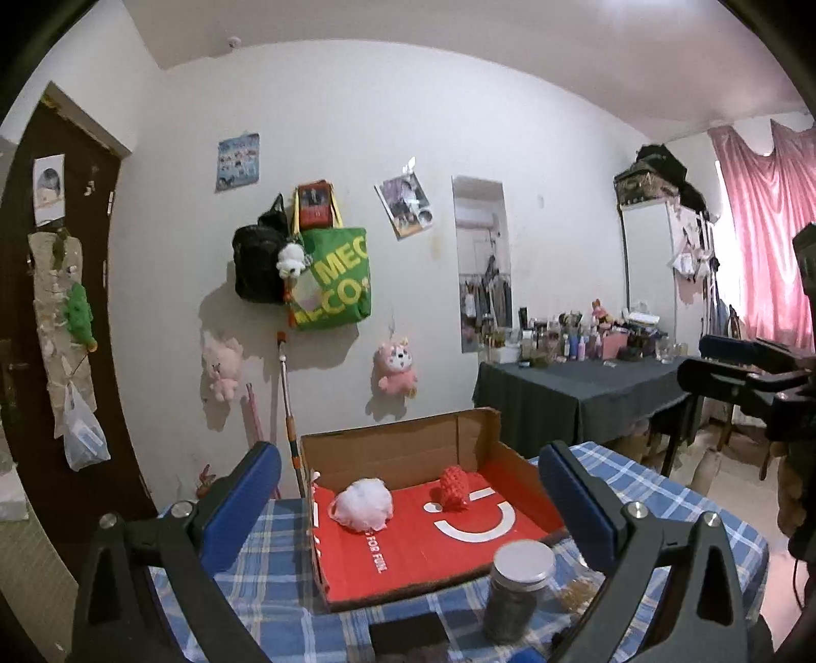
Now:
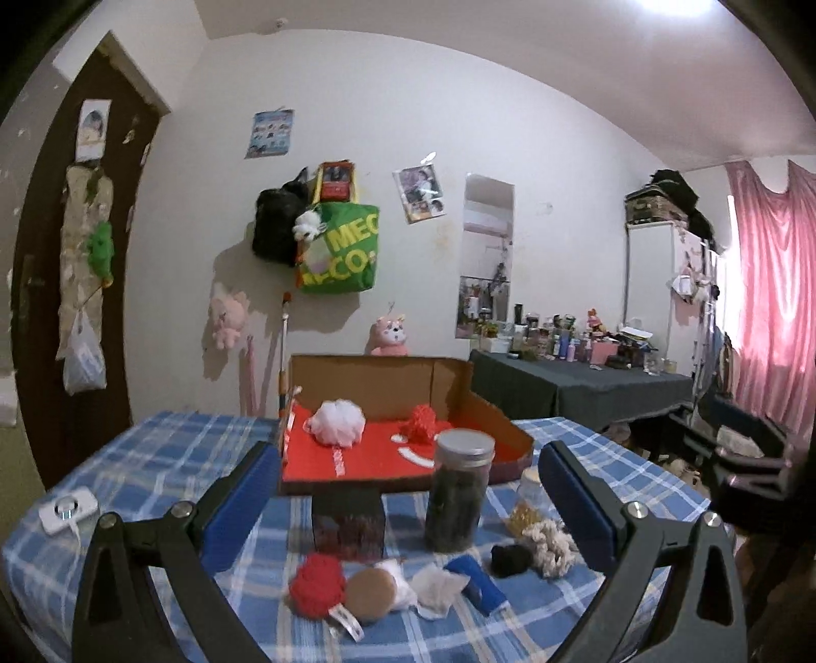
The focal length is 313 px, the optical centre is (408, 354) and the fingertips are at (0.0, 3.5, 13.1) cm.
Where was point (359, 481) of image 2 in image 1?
[409, 592]
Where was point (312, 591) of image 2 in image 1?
out of view
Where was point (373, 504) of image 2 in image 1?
[433, 631]
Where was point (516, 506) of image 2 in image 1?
[570, 586]
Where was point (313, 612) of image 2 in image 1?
out of view
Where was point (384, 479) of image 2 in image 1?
[434, 583]
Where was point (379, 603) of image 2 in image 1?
out of view
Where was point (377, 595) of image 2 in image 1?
out of view
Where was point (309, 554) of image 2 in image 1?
out of view
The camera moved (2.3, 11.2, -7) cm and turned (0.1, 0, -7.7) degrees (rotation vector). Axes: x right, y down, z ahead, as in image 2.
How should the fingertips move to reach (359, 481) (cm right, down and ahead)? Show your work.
Same point in image 1: (409, 592)
Lens distortion: too large to triangulate
Depth by eye ~ 35.0 cm
Right of the camera ~ -5.9 cm
Down from the camera ~ 15.3 cm
From the fingertips = (right, down, depth) - fingertips = (-5.9, 15.3, 35.0) - (0.0, 3.5, 13.1) = (-5.9, 11.8, 21.9) cm
Would the fingertips close on that exact spot? no
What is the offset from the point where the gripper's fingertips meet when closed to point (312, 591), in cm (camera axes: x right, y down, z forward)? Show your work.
Same point in image 1: out of view, so can't triangulate
Depth by eye ~ 18.7 cm
Right of the camera ~ -7.7 cm
Down from the camera ~ 18.9 cm
From the fingertips = (right, down, depth) - fingertips = (-7.7, 18.9, 18.7) - (0.0, 3.5, 13.1) = (-7.7, 15.4, 5.6) cm
Would the fingertips close on that exact spot? no
